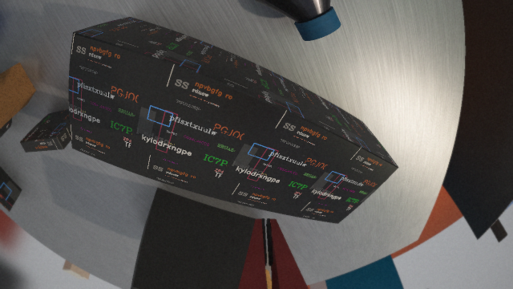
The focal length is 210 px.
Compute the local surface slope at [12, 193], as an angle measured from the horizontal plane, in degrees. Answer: Approx. 90°.
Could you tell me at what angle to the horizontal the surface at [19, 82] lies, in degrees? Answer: Approx. 90°.
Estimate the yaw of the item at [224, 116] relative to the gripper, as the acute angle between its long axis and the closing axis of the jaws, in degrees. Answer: Approx. 25°.
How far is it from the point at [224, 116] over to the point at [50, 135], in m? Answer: Approx. 0.172 m.
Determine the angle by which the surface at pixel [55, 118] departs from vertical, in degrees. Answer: Approx. 0°.
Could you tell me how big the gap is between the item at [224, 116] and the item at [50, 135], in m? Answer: Approx. 0.035 m.
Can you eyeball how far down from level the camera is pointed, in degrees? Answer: Approx. 52°.
